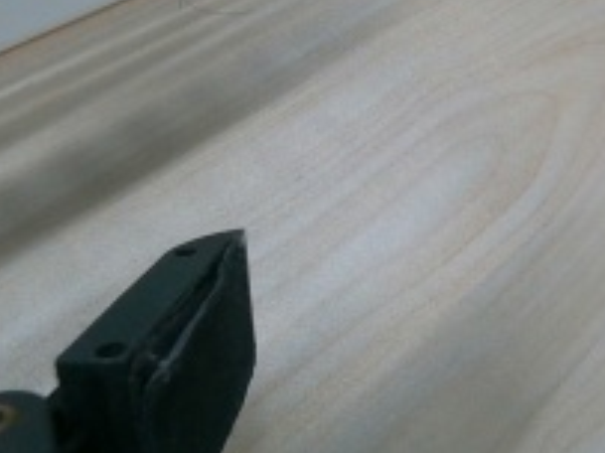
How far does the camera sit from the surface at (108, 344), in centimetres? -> 7.1
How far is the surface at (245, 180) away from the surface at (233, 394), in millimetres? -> 58
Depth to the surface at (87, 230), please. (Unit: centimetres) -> 13.2
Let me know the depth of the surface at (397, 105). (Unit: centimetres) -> 15.2
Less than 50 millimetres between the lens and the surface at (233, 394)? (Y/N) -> N
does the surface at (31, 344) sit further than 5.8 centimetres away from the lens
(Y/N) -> Y
